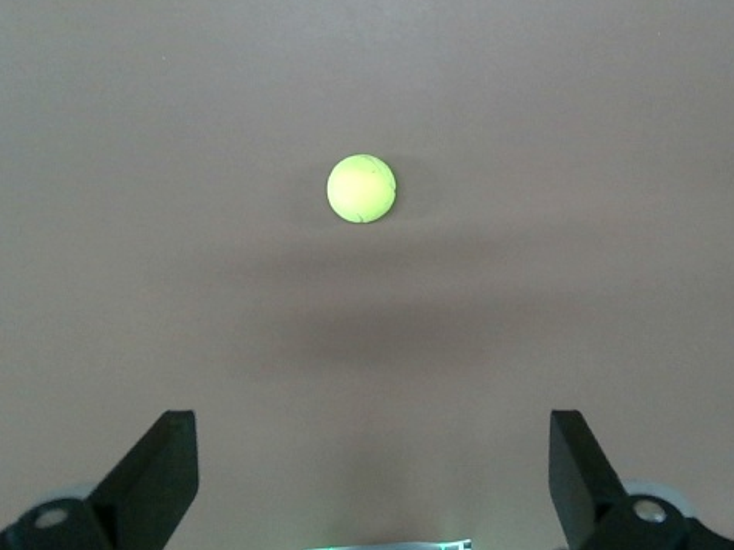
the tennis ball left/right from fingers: 38mm left.
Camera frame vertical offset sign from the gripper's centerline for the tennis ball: Up.
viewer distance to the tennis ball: 568mm.
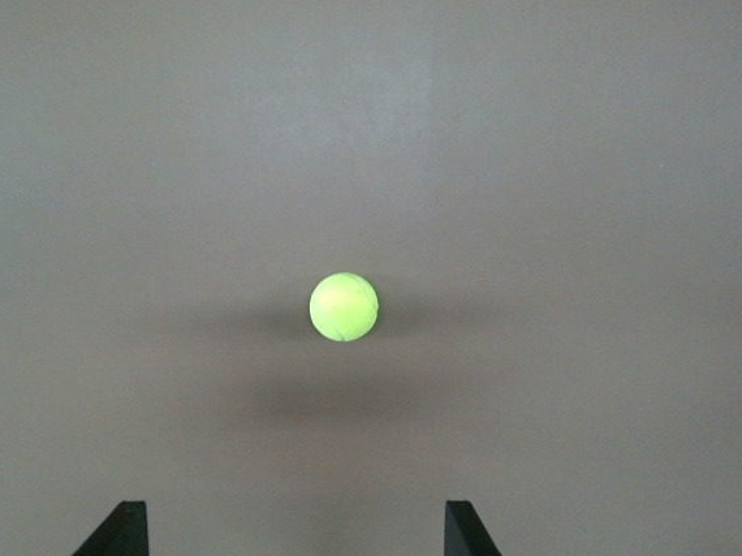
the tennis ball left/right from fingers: 24mm right.
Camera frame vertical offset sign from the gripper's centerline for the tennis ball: Up.
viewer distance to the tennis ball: 474mm.
